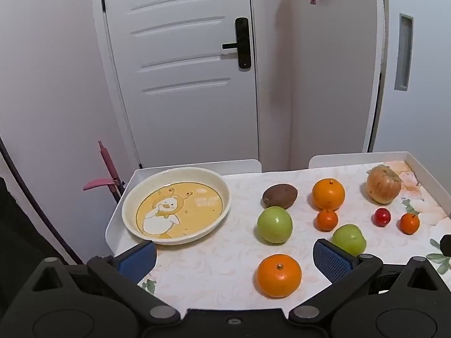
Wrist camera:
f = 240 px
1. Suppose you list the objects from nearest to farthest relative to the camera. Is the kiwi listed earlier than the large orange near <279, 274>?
no
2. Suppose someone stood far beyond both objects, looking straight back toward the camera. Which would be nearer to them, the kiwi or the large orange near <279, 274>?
the kiwi
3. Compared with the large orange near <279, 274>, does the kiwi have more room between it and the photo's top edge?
no
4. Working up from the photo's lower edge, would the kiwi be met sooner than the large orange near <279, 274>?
no
